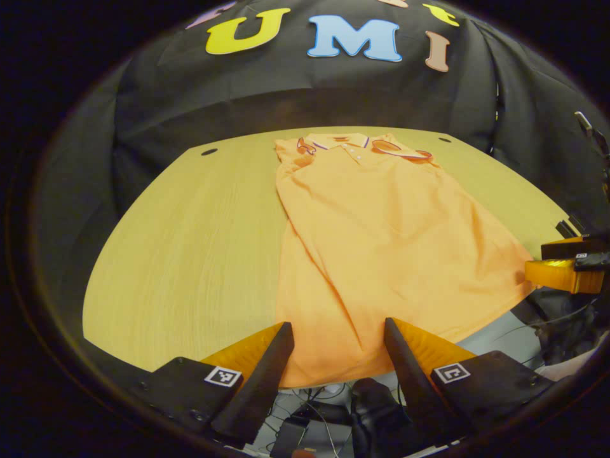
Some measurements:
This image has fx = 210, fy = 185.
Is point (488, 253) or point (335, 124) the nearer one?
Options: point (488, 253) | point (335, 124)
point (488, 253)
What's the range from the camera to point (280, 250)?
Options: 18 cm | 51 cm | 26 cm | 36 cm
26 cm
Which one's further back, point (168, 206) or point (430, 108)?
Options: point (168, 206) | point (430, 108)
point (430, 108)
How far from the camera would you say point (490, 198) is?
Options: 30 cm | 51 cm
30 cm
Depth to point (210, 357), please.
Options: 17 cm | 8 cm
8 cm
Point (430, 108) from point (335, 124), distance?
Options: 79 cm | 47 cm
47 cm
